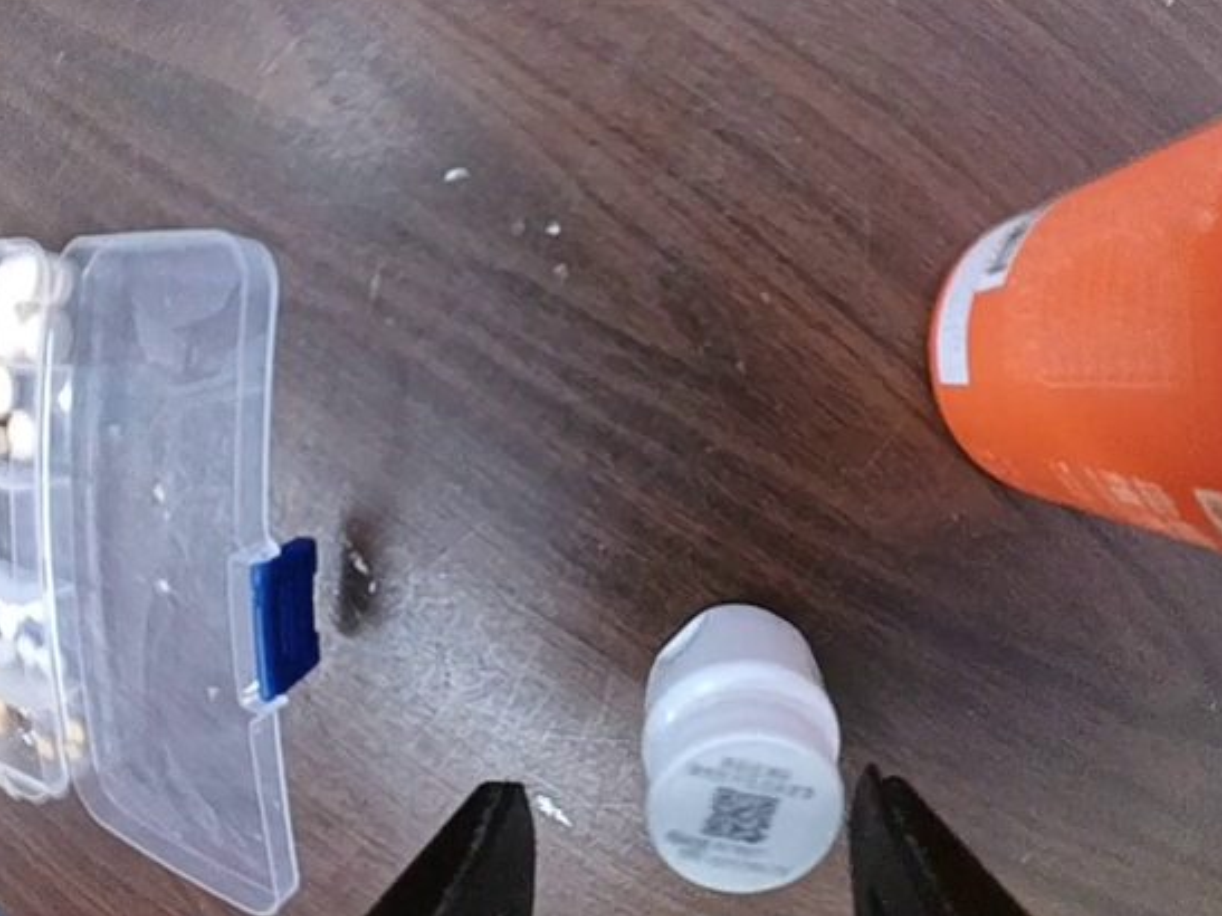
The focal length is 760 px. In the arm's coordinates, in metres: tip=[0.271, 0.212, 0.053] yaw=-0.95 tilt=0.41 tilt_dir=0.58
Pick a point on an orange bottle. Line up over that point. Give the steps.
Orange bottle: pixel (1156, 349)
Spot straight below the gripper: (691, 817)
Error right in the image ≈ 0.046 m
Error up in the image ≈ 0.059 m
Image right, in the arm's axes = (cos(yaw), sin(yaw)) = (cos(-0.95), sin(-0.95)) = (0.582, -0.813)
Image up, in the arm's axes = (-sin(yaw), cos(yaw)) = (0.813, 0.582)
Move = error right × image right + error up × image up = 0.046 × (0.582, -0.813) + 0.059 × (0.813, 0.582) = (0.075, -0.003) m
Target = tip + move = (0.271, 0.212) + (0.075, -0.003) = (0.346, 0.209) m
Length of the move = √(0.075² + (-0.003)²) = 0.075 m
Lined up before the move (within 0.02 m)? 0.075 ≥ 0.02, so no
